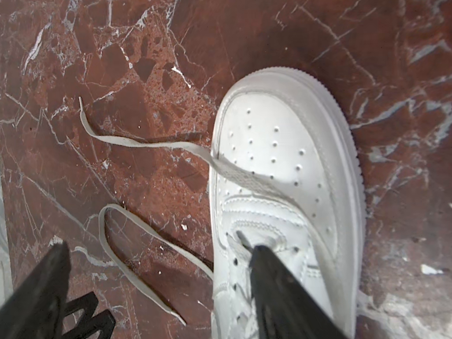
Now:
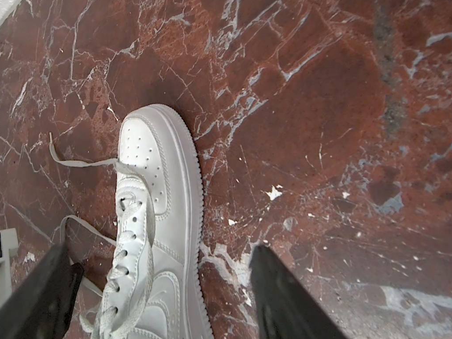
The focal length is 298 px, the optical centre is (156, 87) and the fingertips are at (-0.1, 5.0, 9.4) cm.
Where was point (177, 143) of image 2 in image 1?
[339, 139]
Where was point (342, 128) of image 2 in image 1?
out of view
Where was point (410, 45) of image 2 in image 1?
out of view
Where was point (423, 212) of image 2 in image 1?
out of view
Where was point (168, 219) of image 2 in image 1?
[339, 268]
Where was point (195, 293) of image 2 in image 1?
out of view
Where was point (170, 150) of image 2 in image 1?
[332, 151]
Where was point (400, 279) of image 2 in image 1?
out of view
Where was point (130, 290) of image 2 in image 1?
out of view
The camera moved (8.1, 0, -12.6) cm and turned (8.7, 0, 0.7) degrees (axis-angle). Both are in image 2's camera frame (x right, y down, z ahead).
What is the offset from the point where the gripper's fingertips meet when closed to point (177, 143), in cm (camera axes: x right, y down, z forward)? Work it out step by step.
Same point in image 1: (339, 139)
Lens distortion: small
With the camera's turn undone = (339, 139) rotated by (-8.7, 0, -0.7) degrees = (347, 185)
Shift in x = 347 − 177 = 170 px
Pixels from centre = 347 − 156 = 191 px
Depth = (focal length × move right − pixels from centre × move ahead) / shift = (298 × 8.1 − 191 × (-12.6)) / 170 = (2413.8 − (-2406.6)) / 170 = 4820.4 / 170 = 28.4 cm
Right of the camera ≈ 2.1 cm
Down from the camera ≈ 5.0 cm
From the fingertips = (right, down, depth) − fingertips = (2.1, 5.0, 28.4) − (-0.1, 5.0, 9.4) = (2.2, 0.0, 19.0) cm
Between the fingers? no
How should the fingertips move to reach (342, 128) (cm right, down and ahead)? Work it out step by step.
Same point in image 1: out of view, so can't triangulate
Depth by eye ≈ 21.6 cm
Right of the camera ≈ 13.5 cm
Down from the camera ≈ 2.8 cm
From the fingertips = (right, down, depth) − fingertips = (13.5, 2.8, 21.6) − (-0.1, 5.0, 9.4) = (13.6, -2.2, 12.2) cm
Between the fingers? no
